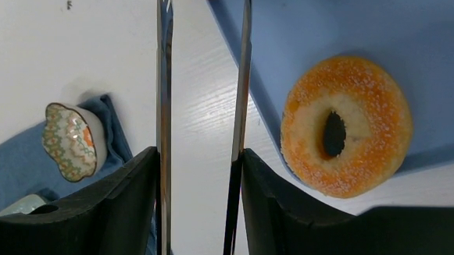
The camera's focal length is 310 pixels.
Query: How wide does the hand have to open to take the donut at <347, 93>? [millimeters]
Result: 91
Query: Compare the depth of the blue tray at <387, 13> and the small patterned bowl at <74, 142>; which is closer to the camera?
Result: blue tray
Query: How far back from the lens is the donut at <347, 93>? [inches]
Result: 7.7
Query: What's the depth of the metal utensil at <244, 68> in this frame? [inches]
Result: 10.2
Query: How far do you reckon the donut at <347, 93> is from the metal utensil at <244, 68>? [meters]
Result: 0.089
